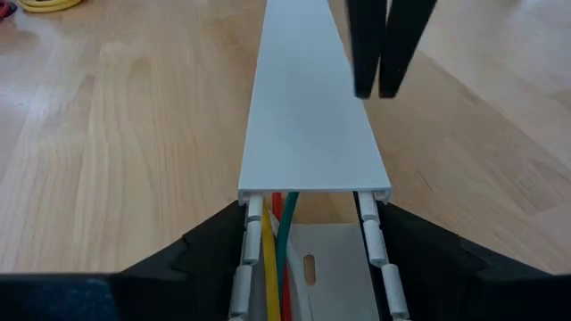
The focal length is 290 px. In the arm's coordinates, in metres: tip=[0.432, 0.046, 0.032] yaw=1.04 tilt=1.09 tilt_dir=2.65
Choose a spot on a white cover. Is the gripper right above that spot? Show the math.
White cover: pixel (308, 117)
Going straight down, the gripper lands at: (314, 213)
Offset right in the picture ≈ 0.000 m
Offset up in the picture ≈ 0.036 m
Picture right, in the arm's axes = (cos(yaw), sin(yaw)) = (cos(1.04), sin(1.04)) = (0.506, 0.862)
Picture up, in the arm's axes = (-sin(yaw), cos(yaw)) = (-0.862, 0.506)
Move = offset right * picture right + offset up * picture up = 0.000 * (0.506, 0.862) + 0.036 * (-0.862, 0.506) = (-0.031, 0.018) m
Goal = tip + move = (0.432, 0.046) + (-0.031, 0.018) = (0.401, 0.064) m
Distance to move = sqrt((-0.031)^2 + 0.018^2) = 0.036 m
Lined up (within 0.02 m)? 0.036 >= 0.02, so no
